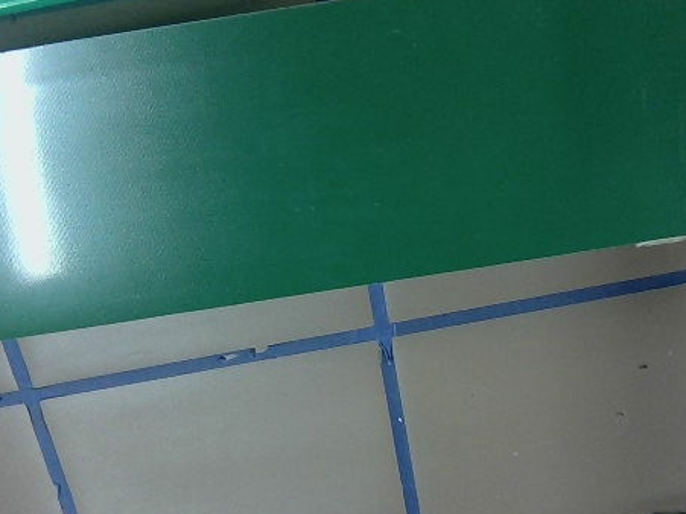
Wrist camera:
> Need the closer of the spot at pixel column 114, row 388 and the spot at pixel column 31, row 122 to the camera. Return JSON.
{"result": "spot at pixel column 31, row 122"}
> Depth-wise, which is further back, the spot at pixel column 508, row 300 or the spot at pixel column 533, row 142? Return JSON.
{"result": "spot at pixel column 508, row 300"}
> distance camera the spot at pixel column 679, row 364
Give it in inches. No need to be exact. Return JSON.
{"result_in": 19}
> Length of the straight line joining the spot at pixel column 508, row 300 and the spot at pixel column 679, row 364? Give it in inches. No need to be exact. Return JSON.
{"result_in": 5}
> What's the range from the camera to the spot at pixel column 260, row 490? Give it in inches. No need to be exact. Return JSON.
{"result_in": 20}
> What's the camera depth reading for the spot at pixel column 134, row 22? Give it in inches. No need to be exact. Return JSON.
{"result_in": 17}
